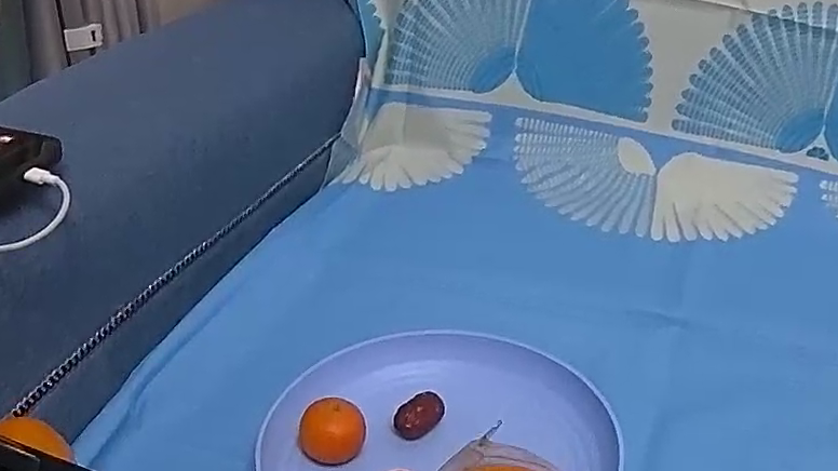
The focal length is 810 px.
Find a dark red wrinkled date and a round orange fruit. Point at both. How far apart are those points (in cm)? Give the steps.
Dark red wrinkled date: pixel (416, 417), depth ≈ 46.9 cm
Round orange fruit: pixel (333, 427), depth ≈ 44.6 cm
Difference across the image ≈ 4.5 cm
Depth difference = 46.9 - 44.6 = 2.3 cm
Straight-line distance = sqrt(difference across the image^2 + depth difference^2) = sqrt(4.5^2 + 2.3^2) = 5.1 cm
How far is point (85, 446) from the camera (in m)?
0.44
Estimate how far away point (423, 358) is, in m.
0.52
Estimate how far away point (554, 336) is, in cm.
57.1
